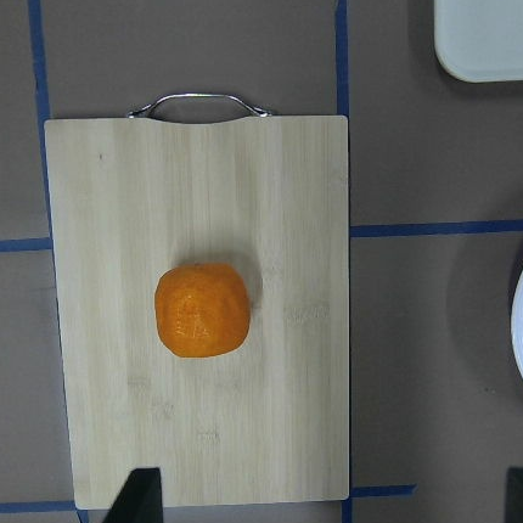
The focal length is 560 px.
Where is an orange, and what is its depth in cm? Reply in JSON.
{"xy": [202, 302], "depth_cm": 40.1}
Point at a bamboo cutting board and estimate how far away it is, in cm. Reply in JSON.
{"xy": [246, 425], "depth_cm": 48.5}
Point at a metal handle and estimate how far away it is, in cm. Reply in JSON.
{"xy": [145, 113], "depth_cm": 45.4}
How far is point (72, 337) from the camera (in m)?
0.468
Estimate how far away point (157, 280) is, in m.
0.463
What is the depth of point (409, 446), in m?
0.510
